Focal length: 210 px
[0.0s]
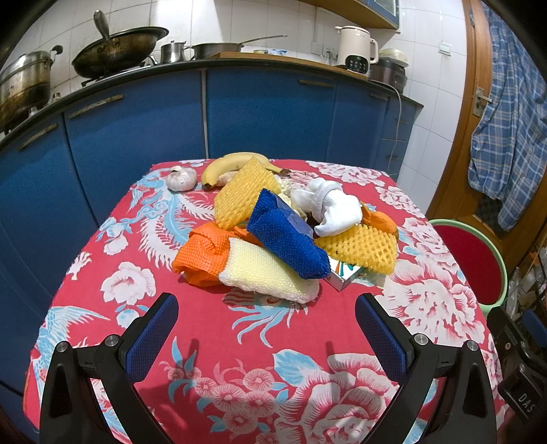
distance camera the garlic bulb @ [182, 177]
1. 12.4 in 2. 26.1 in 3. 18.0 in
1.
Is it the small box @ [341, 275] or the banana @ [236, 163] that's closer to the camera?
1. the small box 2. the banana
1.
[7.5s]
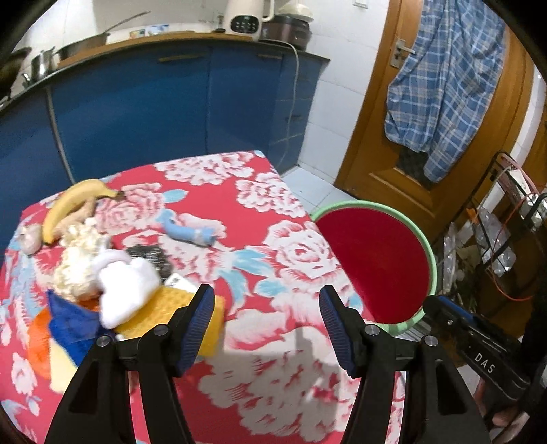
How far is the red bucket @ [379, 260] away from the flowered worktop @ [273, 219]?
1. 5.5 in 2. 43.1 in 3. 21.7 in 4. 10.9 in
4.
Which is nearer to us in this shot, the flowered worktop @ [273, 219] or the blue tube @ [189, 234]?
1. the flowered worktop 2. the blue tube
2.
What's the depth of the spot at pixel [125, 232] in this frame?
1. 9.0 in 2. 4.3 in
1.
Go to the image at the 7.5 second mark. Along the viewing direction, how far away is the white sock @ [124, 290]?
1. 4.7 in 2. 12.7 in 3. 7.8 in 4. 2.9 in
1.
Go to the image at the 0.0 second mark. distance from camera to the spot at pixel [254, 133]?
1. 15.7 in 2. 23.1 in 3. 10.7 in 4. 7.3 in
2.
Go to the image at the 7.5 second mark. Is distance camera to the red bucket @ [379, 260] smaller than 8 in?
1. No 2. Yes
1.
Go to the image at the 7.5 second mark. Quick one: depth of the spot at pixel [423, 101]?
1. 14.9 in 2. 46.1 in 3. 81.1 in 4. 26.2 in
4.
